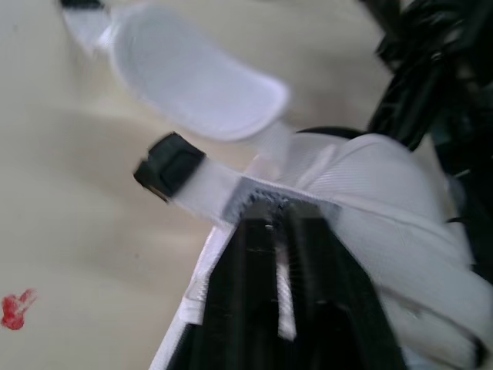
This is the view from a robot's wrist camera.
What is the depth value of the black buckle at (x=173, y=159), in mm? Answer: It's roughly 103 mm from the lens.
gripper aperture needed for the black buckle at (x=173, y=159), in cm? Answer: Somewhere near 1.6 cm.
